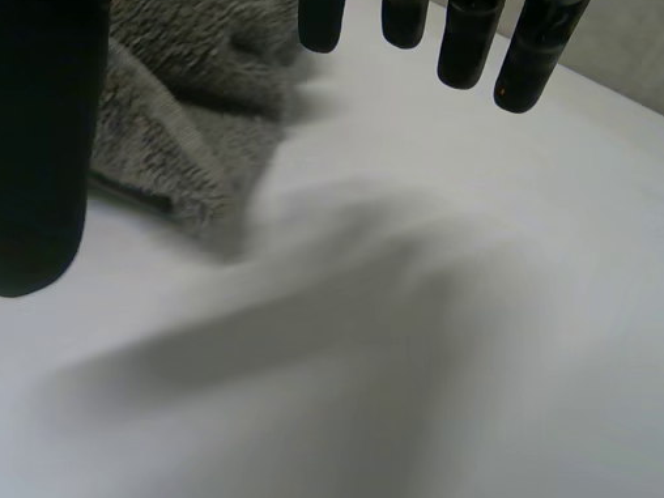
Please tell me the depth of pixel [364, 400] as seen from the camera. Roughly 28 cm from the viewpoint.
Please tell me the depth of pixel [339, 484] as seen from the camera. Roughly 26 cm from the viewpoint.
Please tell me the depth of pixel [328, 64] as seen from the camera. Roughly 51 cm from the viewpoint.
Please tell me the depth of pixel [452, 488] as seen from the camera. Roughly 26 cm from the viewpoint.
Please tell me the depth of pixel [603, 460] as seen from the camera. Roughly 28 cm from the viewpoint.
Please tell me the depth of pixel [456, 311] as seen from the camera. Roughly 33 cm from the viewpoint.
